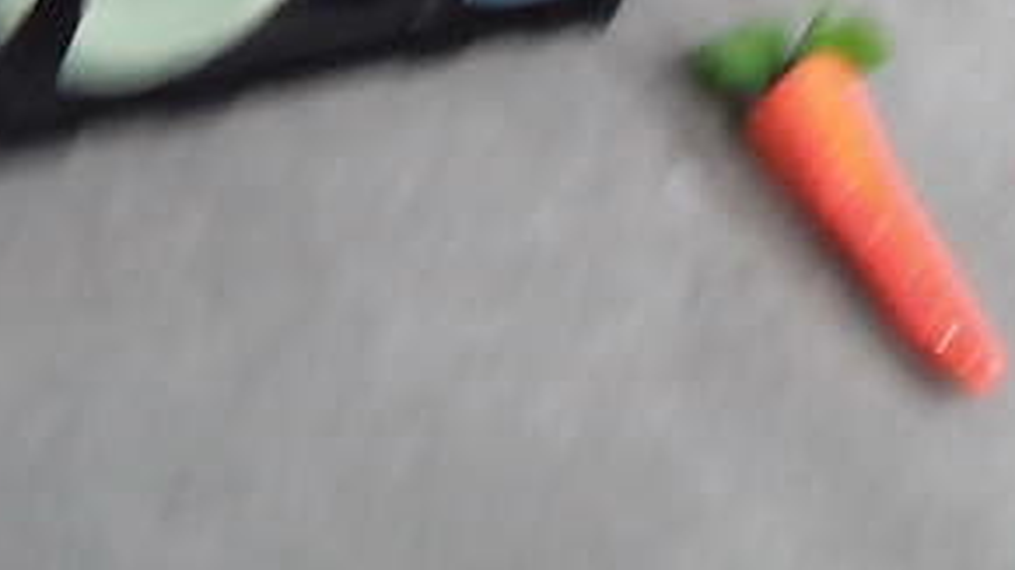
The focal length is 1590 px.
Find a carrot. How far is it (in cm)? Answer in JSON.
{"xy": [799, 92], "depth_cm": 57.5}
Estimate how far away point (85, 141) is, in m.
0.49
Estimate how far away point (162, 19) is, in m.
0.46
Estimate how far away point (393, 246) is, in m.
0.51
